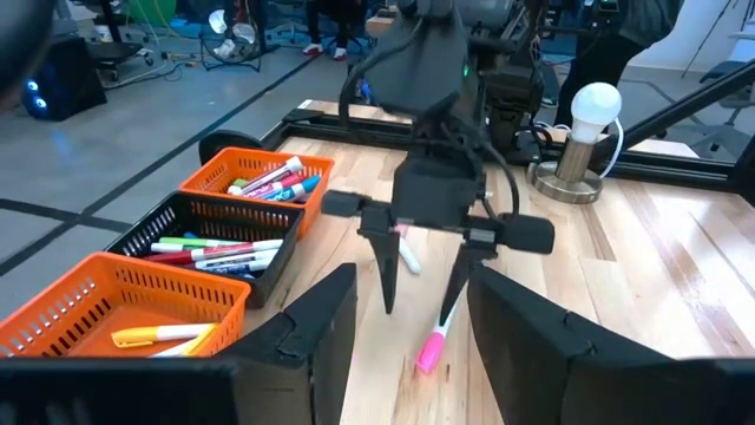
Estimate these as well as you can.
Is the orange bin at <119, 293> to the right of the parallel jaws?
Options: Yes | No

No

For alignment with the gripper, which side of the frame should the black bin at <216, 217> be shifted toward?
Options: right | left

right

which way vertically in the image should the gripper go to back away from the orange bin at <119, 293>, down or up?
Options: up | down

up

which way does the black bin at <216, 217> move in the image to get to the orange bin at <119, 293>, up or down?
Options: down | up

down

